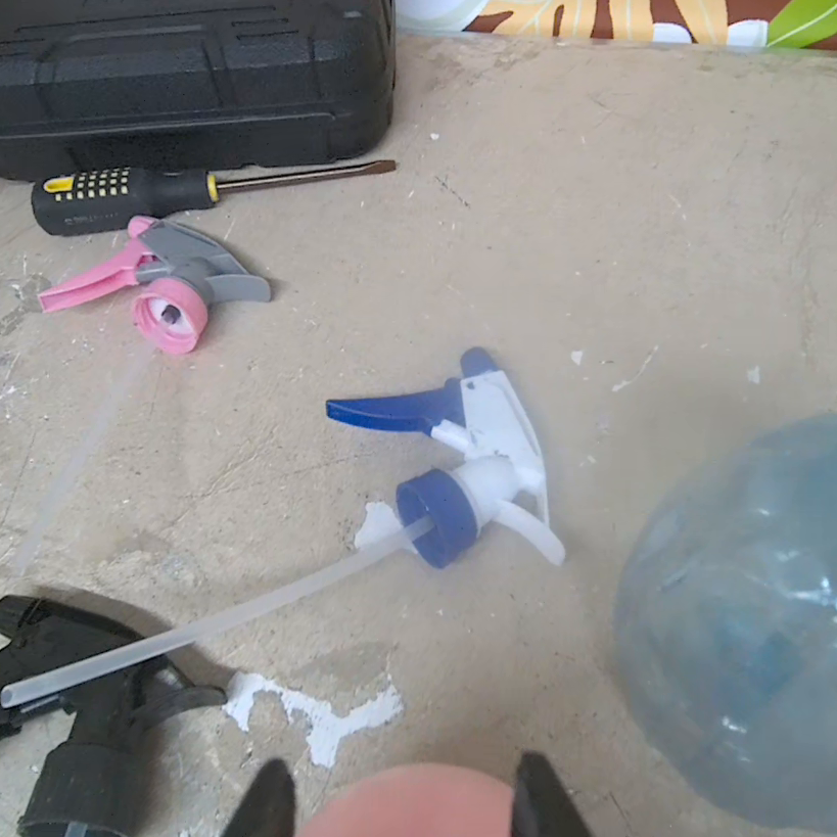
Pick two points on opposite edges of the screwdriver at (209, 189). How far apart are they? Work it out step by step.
True span ≈ 19.0 cm
Opposite edges: (33, 208), (394, 170)
Apparent span = √((394 - 33)² + (208 - 170)²) = 363 px
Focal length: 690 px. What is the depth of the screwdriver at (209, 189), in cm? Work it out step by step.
Depth = focal length × true span / apparent span = 690 × 19.0 / 363 = 36.1 cm
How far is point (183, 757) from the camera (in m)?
0.23
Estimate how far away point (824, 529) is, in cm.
13.3
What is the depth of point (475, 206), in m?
0.36
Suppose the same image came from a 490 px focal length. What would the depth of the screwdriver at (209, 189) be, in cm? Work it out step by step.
Depth = focal length × true span / apparent span = 490 × 19.0 / 363 = 25.6 cm
